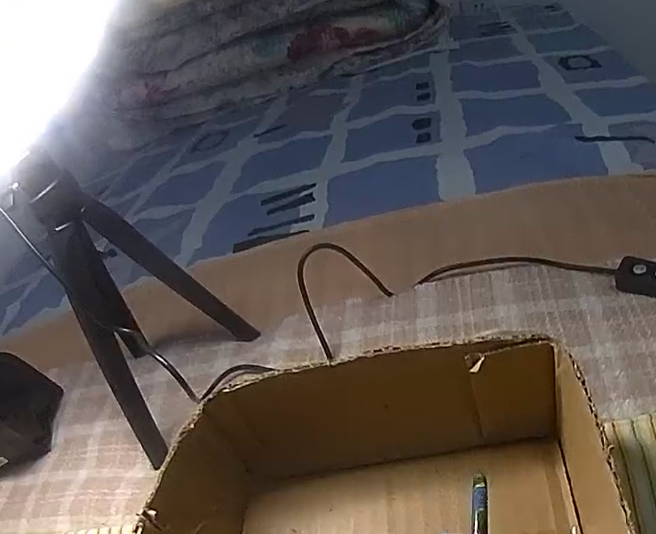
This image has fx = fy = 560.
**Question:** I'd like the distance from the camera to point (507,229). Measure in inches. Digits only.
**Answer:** 15.6

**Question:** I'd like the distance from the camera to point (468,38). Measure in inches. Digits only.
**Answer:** 40.2

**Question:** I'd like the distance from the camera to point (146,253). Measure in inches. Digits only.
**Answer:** 14.0

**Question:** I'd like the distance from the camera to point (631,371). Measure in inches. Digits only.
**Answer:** 10.0

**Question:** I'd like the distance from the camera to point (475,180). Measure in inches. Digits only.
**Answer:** 19.9

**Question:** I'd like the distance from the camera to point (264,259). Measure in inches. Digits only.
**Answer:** 18.9

